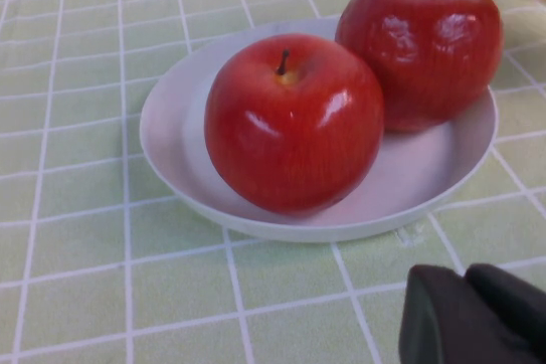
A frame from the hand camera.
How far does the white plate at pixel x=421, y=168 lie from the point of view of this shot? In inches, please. 12.2 in
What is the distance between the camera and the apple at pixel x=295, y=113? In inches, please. 9.6 in
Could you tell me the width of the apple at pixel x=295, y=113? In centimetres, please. 7.8 cm
